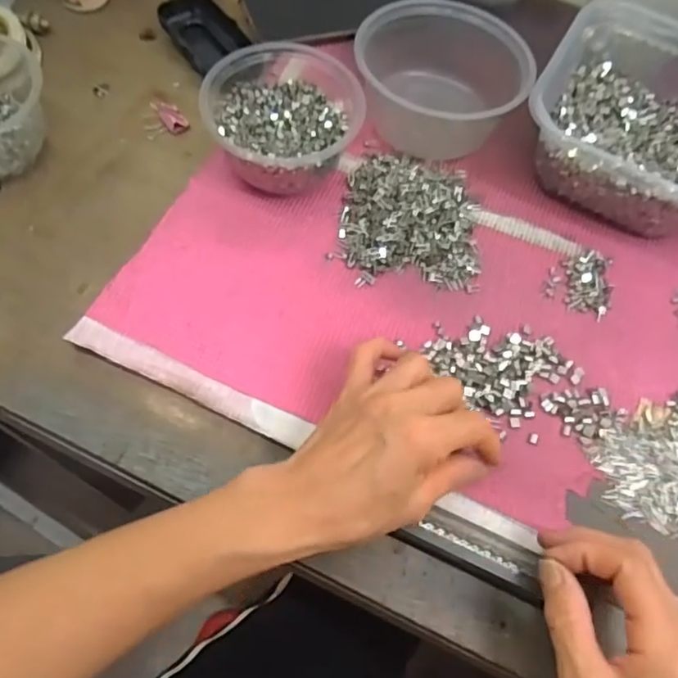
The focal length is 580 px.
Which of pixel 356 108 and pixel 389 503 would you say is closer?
pixel 389 503

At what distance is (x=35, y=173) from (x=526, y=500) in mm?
433

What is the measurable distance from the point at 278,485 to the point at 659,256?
13.79 inches

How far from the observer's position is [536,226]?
18.20 inches

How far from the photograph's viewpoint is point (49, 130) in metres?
0.475

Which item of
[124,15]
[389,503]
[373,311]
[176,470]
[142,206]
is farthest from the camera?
[124,15]

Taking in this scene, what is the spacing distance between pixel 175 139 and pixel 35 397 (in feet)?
0.780

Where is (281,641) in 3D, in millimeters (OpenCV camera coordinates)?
(-52, 272, 525)

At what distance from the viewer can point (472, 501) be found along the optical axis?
364 millimetres

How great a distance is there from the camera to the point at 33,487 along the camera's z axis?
1.050m

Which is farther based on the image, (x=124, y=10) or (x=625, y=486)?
(x=124, y=10)

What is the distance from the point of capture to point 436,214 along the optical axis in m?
0.442

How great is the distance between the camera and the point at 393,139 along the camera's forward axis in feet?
1.577

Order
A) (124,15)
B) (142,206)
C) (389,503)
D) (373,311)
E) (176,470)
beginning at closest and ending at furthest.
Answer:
(389,503) → (176,470) → (373,311) → (142,206) → (124,15)

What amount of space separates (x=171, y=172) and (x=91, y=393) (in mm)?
197

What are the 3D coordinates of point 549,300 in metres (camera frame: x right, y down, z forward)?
(0.155, -0.028, 0.431)

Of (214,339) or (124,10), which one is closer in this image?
(214,339)

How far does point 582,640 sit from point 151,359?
0.968 ft

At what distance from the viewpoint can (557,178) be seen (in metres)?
0.452

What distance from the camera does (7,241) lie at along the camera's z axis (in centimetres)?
42.9

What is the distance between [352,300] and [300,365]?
6.4 centimetres

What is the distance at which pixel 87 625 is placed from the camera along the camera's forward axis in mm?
281

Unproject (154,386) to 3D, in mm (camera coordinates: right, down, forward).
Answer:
(-123, 31, 389)
